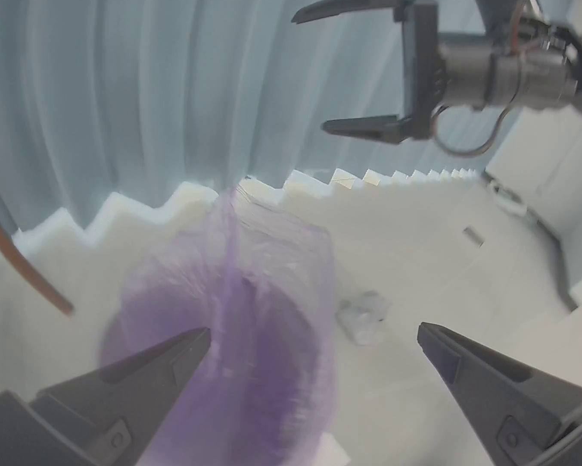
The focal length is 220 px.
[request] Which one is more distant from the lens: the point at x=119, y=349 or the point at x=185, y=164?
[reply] the point at x=185, y=164
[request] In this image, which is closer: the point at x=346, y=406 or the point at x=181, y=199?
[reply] the point at x=346, y=406
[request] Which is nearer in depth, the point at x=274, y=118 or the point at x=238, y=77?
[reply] the point at x=238, y=77
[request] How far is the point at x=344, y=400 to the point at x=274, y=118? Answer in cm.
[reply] about 65.9 centimetres
